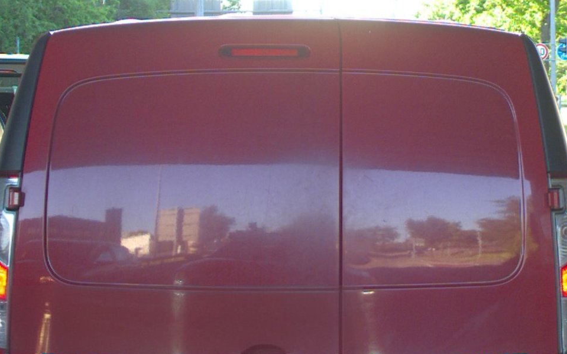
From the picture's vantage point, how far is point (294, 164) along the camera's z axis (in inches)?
201

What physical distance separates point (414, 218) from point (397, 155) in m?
0.17

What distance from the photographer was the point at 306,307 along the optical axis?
16.7 ft

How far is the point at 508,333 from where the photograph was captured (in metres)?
5.11

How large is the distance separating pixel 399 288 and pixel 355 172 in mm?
310

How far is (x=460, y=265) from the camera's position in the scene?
5.12 metres

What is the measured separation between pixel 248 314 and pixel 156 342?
240 millimetres

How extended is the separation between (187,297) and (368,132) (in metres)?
0.62

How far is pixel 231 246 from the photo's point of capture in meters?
5.11

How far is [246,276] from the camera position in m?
5.09

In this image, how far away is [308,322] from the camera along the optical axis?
5.09m

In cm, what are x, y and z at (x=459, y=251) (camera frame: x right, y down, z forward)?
(45, 19, 512)

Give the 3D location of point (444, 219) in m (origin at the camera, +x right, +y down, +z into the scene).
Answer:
(0.41, 0.11, 5.13)

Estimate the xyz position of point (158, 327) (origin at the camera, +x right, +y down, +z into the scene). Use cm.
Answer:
(-31, 38, 510)

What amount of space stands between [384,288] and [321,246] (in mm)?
195

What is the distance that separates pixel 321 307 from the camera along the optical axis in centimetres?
512

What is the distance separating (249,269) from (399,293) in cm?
38

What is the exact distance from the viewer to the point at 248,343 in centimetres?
513
